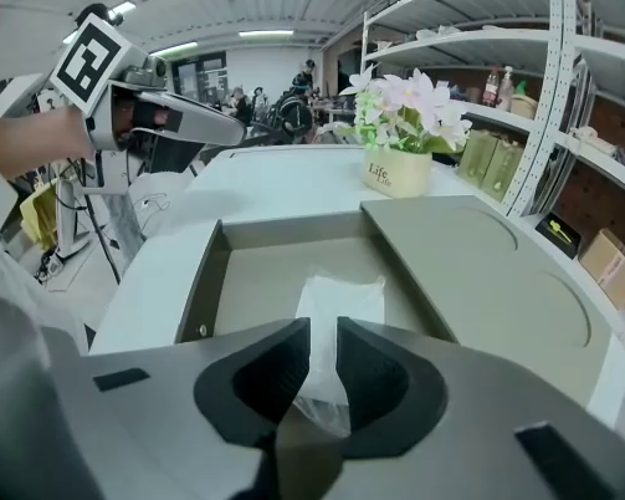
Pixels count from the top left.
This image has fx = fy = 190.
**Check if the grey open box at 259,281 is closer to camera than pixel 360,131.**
yes

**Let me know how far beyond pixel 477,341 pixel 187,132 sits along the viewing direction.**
That's about 0.056 m.

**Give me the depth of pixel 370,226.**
Pixel 370,226 sits about 0.196 m away.

